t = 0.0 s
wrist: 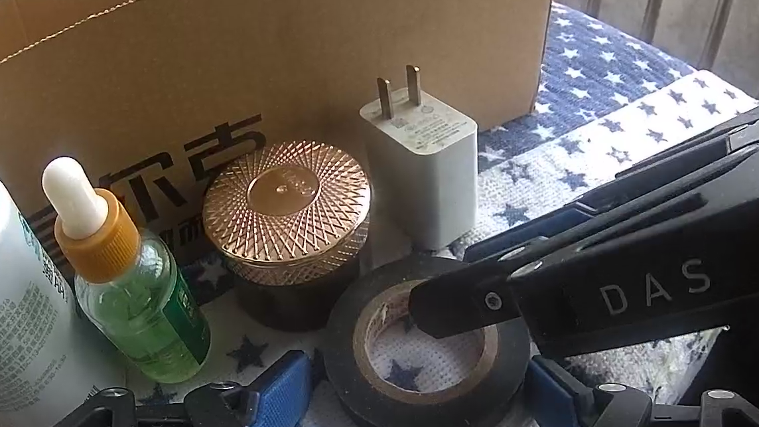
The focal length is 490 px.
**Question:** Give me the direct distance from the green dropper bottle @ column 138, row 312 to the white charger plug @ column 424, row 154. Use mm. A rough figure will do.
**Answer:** 100 millimetres

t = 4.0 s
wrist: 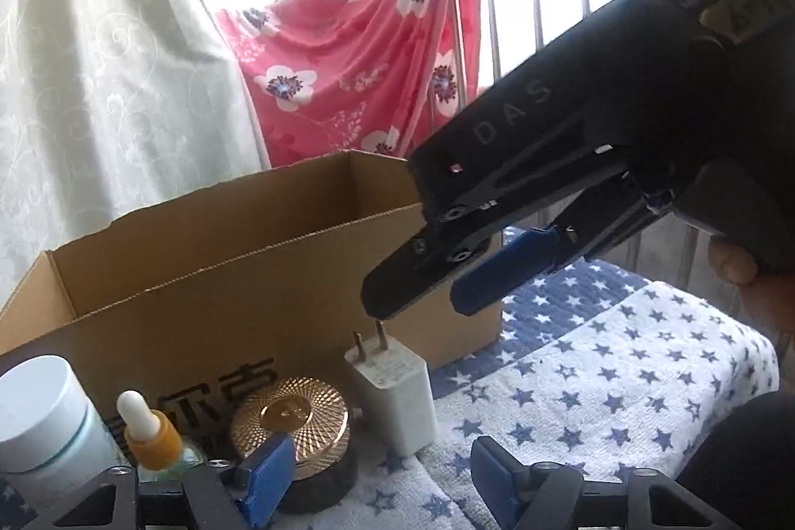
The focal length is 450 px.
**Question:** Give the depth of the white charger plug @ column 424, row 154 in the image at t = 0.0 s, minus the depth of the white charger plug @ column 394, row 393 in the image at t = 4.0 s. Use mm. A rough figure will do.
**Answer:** -50 millimetres

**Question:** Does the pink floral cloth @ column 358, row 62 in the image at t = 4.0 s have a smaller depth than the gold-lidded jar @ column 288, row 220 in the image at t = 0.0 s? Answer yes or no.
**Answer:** no

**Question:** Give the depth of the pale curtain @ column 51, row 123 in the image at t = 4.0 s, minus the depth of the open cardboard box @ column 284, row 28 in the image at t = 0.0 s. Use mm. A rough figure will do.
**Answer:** 476 millimetres

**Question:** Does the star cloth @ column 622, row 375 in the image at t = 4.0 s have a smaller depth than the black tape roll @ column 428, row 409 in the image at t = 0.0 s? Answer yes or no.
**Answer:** no

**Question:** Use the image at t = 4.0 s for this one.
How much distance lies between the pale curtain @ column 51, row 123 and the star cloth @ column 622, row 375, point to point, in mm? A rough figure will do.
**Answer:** 1000 millimetres

